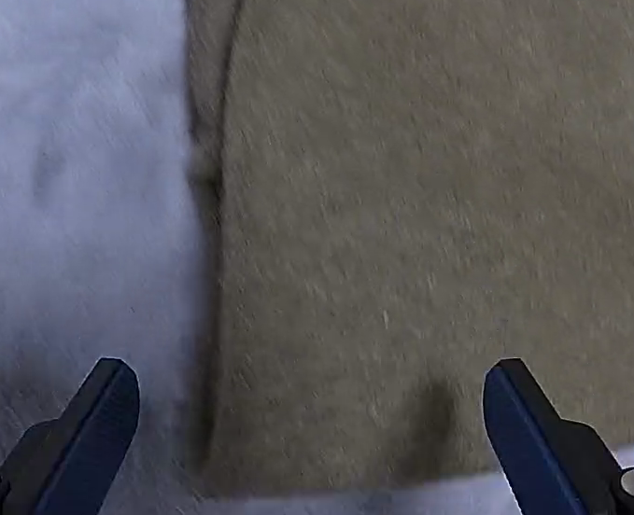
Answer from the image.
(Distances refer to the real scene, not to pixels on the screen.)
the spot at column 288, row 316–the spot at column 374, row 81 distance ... 7.4 cm
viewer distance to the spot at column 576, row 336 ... 18.0 cm
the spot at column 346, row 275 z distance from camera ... 15.9 cm
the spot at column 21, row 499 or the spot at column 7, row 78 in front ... the spot at column 21, row 499
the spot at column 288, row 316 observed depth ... 15.2 cm
